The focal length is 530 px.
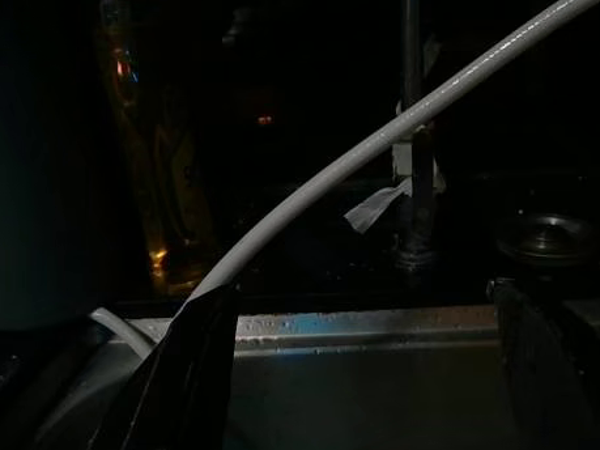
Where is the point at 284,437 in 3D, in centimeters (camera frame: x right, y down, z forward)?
(-1.2, 16.4, 40.9)

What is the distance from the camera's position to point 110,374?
0.388 m

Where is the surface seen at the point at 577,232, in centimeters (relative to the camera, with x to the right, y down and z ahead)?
(21.9, 0.6, 40.5)

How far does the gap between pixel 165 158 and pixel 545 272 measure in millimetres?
290

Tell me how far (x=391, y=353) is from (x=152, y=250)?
20.1 cm

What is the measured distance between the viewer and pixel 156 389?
75 millimetres

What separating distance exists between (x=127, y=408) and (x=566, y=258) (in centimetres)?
38.3

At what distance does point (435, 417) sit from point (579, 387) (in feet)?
1.131

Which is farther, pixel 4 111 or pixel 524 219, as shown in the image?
pixel 524 219

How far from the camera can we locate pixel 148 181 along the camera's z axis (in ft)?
1.268

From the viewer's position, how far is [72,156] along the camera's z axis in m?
0.377

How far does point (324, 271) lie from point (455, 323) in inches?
4.40

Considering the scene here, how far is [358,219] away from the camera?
1.253 ft

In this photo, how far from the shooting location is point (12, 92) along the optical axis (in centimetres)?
33.5

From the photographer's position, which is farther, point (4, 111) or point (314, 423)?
point (314, 423)

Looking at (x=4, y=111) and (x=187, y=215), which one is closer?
(x=4, y=111)

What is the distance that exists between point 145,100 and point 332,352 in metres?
0.219

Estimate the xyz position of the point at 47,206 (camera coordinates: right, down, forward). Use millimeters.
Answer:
(-173, -13, 371)

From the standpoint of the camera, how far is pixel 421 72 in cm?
36.0

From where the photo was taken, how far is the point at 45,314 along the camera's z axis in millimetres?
393

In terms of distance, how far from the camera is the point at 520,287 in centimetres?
9.7
